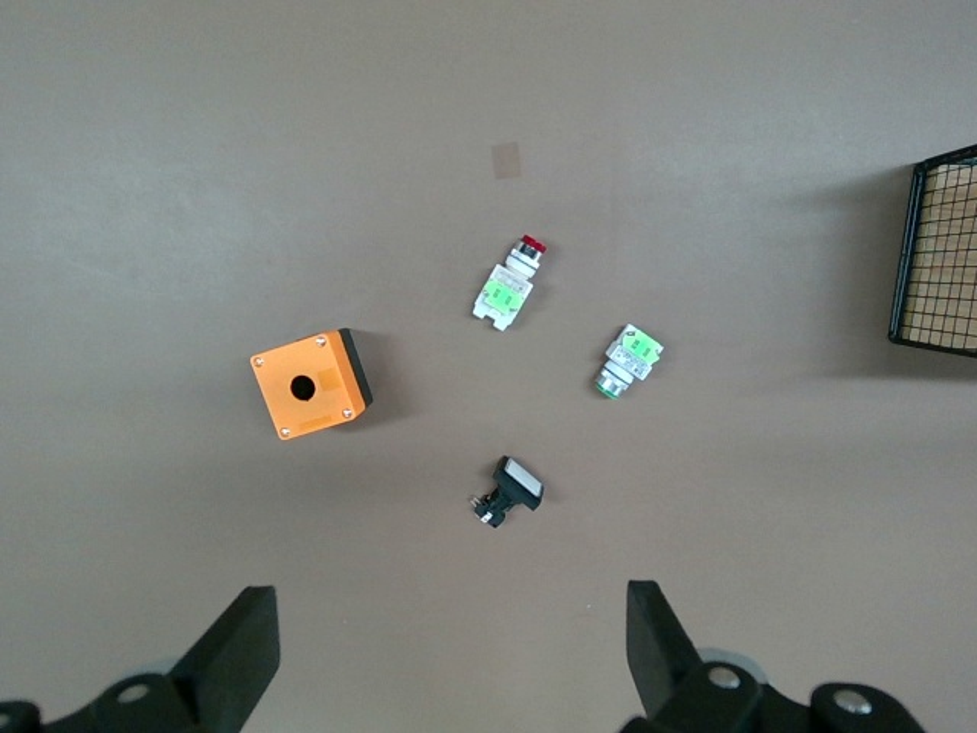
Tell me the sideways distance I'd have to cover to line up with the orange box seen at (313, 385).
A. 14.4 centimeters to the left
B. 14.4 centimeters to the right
A.
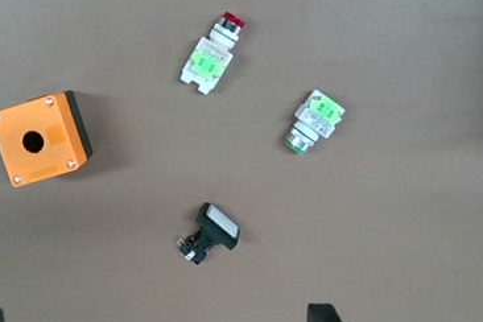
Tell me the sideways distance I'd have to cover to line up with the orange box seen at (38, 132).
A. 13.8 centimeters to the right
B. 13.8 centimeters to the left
B.
